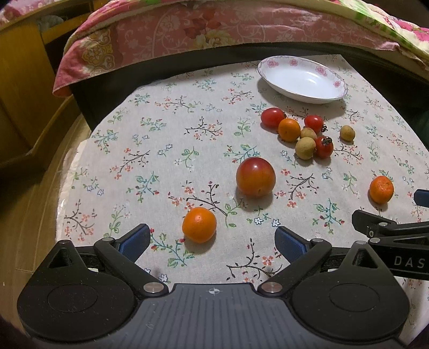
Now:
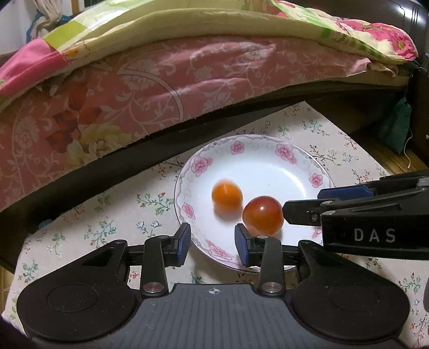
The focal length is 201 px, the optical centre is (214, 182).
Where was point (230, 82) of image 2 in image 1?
[293, 29]
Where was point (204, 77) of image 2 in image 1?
[279, 23]
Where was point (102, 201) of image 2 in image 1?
[207, 72]
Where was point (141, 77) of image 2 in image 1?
[245, 14]
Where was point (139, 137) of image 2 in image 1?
[239, 43]
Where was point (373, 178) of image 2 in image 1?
[381, 105]
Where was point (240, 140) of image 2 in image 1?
[295, 59]
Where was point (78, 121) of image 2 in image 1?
[206, 26]
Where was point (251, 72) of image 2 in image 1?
[305, 26]
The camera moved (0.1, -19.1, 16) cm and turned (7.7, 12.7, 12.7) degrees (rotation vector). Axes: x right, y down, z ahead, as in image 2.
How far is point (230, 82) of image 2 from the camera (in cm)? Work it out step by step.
Same point in image 1: (293, 29)
Lens distortion: too large to triangulate
Estimated depth ≈ 24.4 cm
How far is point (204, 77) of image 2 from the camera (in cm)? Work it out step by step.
Same point in image 1: (279, 23)
Lens distortion: too large to triangulate
Estimated depth ≈ 23.1 cm
